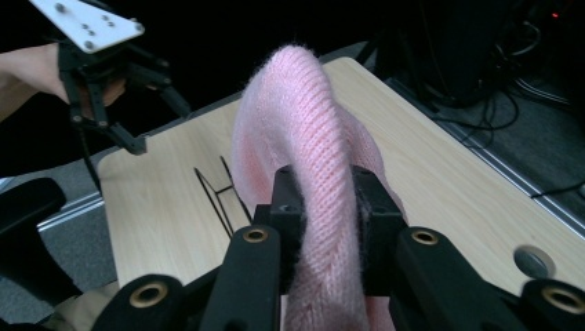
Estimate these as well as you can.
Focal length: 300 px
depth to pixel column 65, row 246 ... 120 centimeters.
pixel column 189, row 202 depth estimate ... 51 centimeters.
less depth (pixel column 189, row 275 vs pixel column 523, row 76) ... Pixel column 189, row 275.
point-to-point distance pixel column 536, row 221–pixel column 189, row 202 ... 54 centimeters.
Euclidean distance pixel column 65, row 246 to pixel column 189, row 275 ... 110 centimeters.
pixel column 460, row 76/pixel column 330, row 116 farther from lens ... Pixel column 460, row 76.
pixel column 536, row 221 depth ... 44 centimeters.
